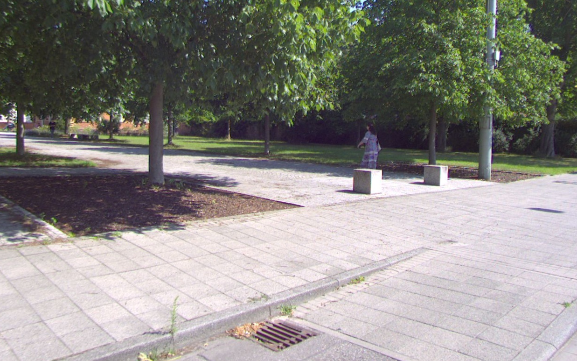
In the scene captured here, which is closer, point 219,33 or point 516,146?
point 219,33

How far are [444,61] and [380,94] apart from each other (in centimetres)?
226

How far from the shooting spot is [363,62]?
51.4 feet

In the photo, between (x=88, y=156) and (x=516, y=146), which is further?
(x=516, y=146)

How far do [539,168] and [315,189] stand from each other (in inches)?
473

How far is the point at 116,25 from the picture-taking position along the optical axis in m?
5.32

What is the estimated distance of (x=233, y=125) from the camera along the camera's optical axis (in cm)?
5035

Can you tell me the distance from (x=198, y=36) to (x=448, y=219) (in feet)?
16.1

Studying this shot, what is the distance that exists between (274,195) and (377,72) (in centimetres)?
867

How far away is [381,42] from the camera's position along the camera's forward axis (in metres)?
15.6

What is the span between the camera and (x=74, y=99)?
1396 centimetres

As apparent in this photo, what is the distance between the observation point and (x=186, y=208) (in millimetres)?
7240

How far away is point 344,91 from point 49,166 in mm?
10468

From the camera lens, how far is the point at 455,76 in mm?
16673

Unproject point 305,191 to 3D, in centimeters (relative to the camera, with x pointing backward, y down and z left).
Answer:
(-987, 21, -34)

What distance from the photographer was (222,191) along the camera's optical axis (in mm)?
9099

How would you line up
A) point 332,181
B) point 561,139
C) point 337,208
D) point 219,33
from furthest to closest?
point 561,139
point 332,181
point 337,208
point 219,33

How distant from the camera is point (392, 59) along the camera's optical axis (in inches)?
561

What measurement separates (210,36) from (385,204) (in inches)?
178

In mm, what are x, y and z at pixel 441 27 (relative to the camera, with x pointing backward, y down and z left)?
(-14562, -4500, -4647)

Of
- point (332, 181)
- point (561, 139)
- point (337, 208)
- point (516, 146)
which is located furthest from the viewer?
point (516, 146)

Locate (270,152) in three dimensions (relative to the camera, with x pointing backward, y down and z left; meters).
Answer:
(-22.47, -1.30, 0.90)

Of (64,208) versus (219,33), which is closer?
(219,33)
